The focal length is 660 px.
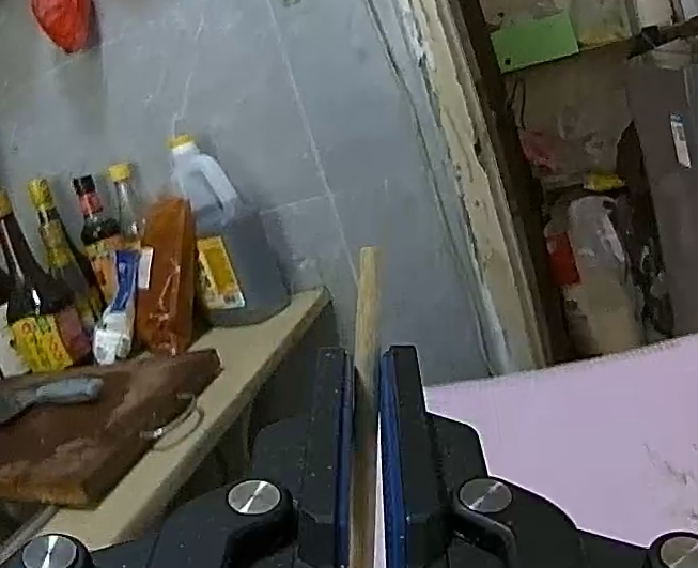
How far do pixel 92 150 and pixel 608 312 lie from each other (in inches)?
54.03

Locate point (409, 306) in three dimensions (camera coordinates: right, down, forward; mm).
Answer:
(82, 31, 884)

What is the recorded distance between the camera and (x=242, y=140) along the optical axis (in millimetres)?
859

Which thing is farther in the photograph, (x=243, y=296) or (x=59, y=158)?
(x=59, y=158)

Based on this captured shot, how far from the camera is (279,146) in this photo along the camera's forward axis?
848mm

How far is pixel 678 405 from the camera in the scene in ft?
1.30

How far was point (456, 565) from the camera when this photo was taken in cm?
7.3

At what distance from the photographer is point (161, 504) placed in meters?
0.51

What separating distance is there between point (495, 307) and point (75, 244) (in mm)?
627

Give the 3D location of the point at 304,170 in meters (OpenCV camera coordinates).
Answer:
(-0.059, -0.148, 0.852)

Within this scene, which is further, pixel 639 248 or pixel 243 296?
pixel 639 248

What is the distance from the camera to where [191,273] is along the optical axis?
0.82 m

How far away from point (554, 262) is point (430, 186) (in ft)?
3.20

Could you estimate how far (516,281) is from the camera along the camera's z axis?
2.776 ft

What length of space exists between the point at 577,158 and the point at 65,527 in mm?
1774

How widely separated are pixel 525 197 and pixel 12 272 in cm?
119.1

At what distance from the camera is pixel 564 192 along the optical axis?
6.011ft

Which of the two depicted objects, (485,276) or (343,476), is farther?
(485,276)

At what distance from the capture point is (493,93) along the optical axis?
160.7 centimetres

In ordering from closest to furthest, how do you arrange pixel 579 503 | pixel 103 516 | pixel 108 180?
pixel 579 503 < pixel 103 516 < pixel 108 180

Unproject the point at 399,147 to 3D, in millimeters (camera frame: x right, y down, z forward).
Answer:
(63, -171, 811)

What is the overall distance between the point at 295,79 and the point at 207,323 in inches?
13.46

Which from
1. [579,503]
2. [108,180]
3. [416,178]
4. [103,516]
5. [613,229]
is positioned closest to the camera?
[579,503]
